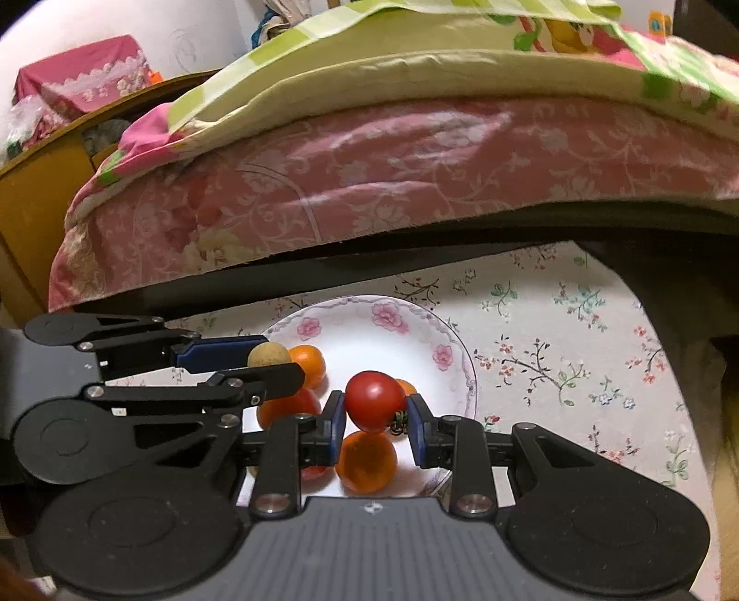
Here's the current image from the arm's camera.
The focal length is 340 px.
Camera distance of pixel column 445, row 239 in centimetres? Use a full sentence.
Answer:
The range from the camera to pixel column 445, row 239 is 27.5 cm.
Find the depth of pixel column 201, row 270. Use centimetres. Use a full sentence.
Answer:
The camera sees pixel column 201, row 270 at a depth of 32.1 cm.
Need depth of the tan fruit from the camera. Use centimetres. Use a full sentence.
Answer:
The camera is separated from the tan fruit by 17.6 cm.
Can you tell how far the flowered tablecloth at column 554, row 352 is from the camera in centimetres? Use a full sentence.
Answer:
From the look of it, the flowered tablecloth at column 554, row 352 is 22.7 cm from the camera.
